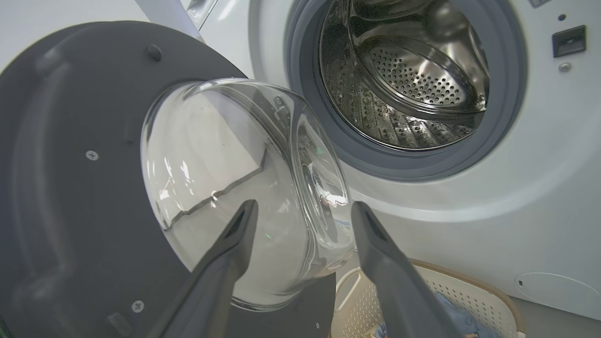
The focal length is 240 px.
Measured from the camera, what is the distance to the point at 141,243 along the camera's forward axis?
0.511ft

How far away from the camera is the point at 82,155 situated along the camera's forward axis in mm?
145

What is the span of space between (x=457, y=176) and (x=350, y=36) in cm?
39.5

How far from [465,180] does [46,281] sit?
42.9 cm

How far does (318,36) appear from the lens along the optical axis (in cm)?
38.0

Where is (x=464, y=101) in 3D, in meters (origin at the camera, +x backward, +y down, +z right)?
(-0.557, -0.157, 0.381)

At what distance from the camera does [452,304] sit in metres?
0.429

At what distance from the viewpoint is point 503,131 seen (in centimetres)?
26.8

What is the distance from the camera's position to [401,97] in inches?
23.15

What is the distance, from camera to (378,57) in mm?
576

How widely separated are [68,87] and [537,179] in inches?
17.46

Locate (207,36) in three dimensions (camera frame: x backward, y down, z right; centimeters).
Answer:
(-46.4, -26.2, -18.4)

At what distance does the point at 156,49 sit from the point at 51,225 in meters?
0.167

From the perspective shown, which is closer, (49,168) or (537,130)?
(49,168)

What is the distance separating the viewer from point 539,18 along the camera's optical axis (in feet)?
0.617

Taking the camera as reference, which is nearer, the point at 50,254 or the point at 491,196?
the point at 50,254

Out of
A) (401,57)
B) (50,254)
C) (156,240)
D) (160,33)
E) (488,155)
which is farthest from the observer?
(401,57)

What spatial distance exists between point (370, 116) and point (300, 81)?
0.638 ft

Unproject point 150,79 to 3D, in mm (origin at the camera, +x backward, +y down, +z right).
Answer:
(-200, -76, -127)

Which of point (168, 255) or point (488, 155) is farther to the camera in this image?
point (488, 155)

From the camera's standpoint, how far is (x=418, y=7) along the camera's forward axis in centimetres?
47.7

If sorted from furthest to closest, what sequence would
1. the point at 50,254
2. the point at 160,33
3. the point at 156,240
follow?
the point at 160,33 > the point at 156,240 > the point at 50,254

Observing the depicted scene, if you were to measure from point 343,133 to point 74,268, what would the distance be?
0.414 metres
